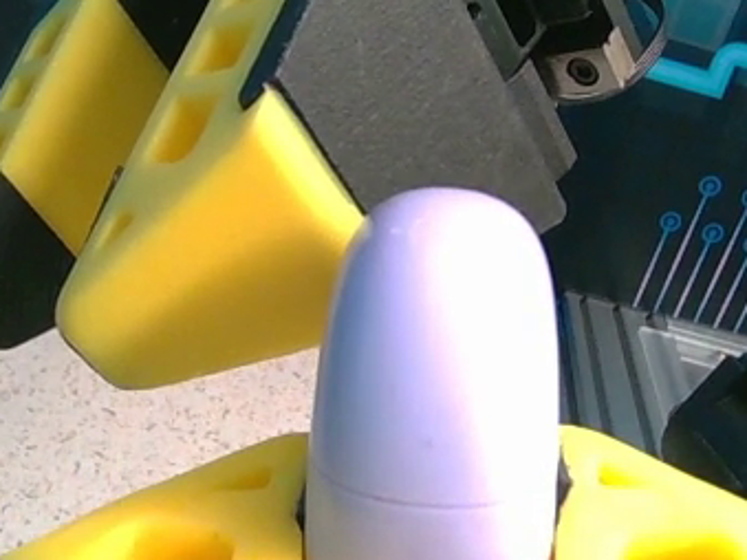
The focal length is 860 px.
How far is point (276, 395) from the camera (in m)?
0.53
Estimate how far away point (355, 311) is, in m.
0.07
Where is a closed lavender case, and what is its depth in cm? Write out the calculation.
Pixel: (437, 415)
Opposite edges: (309, 444), (558, 444)
Span in pixels = 558 − 309 = 249 px
True span ≈ 1.9 cm
Depth = focal length × true span / span in pixels = 860 × 1.9 / 249 = 6.6 cm
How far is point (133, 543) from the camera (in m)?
0.07
